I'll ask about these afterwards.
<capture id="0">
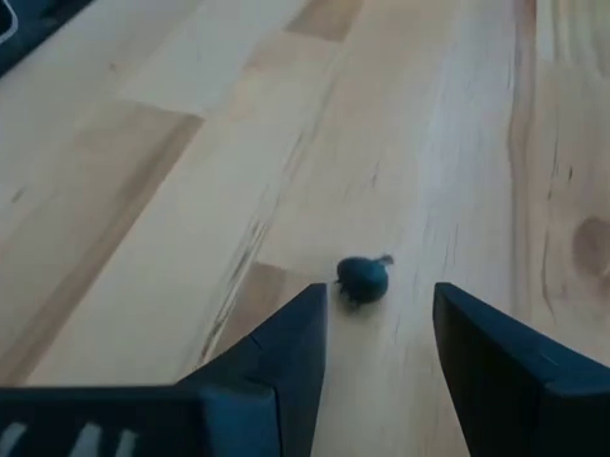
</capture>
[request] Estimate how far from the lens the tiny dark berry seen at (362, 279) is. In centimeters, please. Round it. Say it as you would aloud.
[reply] Twelve centimetres.
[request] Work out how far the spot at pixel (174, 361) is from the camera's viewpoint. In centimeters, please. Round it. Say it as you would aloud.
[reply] Twelve centimetres.
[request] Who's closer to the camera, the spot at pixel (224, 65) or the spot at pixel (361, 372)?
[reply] The spot at pixel (361, 372).
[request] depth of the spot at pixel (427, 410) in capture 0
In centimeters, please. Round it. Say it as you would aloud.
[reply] Eleven centimetres.
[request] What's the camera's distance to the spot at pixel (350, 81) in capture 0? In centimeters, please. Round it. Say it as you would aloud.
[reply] Nineteen centimetres.
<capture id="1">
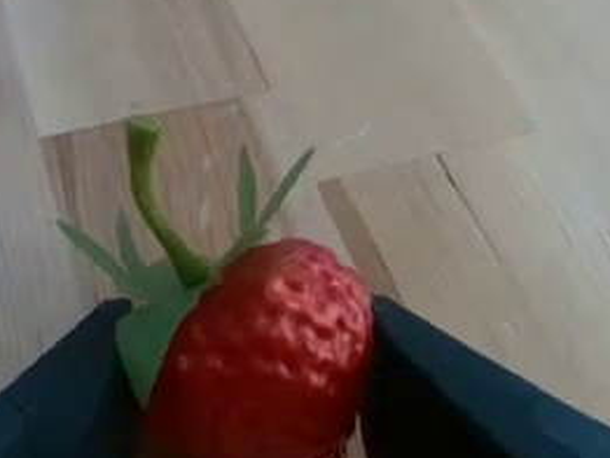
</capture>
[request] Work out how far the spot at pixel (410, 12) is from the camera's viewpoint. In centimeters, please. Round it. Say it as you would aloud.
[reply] Sixteen centimetres.
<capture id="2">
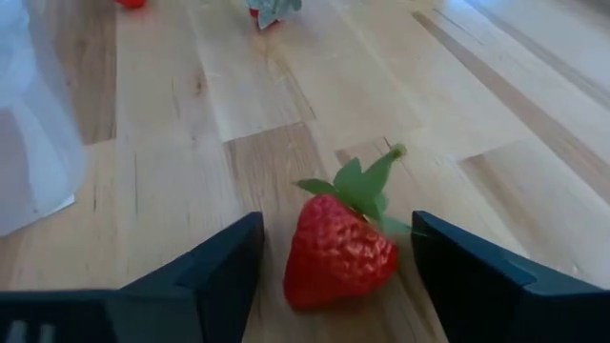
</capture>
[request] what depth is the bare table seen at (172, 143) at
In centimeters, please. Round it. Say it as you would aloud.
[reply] Thirteen centimetres.
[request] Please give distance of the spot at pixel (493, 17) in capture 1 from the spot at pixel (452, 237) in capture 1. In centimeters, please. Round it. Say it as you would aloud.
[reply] Six centimetres.
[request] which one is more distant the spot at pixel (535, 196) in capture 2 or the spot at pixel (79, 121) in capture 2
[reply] The spot at pixel (79, 121) in capture 2.
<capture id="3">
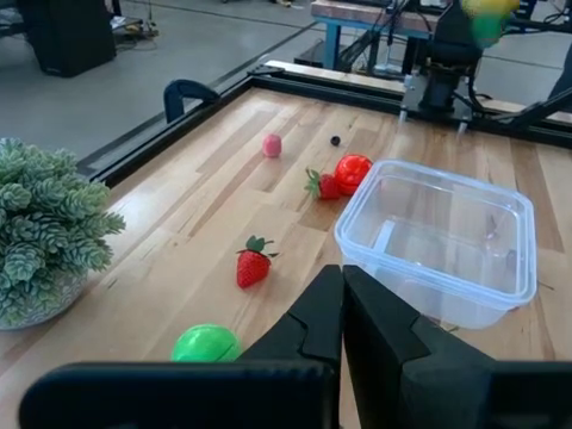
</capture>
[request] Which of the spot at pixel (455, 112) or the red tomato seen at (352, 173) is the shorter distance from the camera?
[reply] The red tomato seen at (352, 173).
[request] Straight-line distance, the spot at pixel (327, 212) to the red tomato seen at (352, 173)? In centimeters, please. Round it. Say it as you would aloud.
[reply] Six centimetres.
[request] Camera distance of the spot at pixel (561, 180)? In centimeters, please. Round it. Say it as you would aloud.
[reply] Fifty-four centimetres.
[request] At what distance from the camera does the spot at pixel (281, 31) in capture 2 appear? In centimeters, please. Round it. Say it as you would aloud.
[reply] Nineteen centimetres.
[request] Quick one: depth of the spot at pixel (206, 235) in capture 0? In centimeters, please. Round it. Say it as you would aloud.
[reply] Fourteen centimetres.
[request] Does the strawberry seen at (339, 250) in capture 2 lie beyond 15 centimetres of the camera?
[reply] No.
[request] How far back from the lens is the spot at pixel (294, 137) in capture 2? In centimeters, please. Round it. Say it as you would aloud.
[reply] Fourteen centimetres.
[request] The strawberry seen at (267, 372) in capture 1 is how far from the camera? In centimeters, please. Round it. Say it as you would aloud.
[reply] Nine centimetres.
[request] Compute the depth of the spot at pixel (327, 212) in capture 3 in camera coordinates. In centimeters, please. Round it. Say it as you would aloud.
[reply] Forty-seven centimetres.
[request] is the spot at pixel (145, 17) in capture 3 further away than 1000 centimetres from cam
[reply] No.
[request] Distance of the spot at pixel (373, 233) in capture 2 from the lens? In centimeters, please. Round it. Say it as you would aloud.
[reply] Eight centimetres.
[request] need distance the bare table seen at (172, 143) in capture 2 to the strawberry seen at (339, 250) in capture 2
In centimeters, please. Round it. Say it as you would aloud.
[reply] Nine centimetres.
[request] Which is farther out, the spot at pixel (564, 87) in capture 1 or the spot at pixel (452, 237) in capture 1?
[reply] The spot at pixel (564, 87) in capture 1.
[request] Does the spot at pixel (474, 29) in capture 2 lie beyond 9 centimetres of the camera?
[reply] Yes.
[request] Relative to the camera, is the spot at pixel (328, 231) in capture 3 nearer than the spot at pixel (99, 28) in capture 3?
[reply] Yes.
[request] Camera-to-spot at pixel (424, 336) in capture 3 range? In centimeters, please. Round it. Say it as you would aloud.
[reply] Six centimetres.
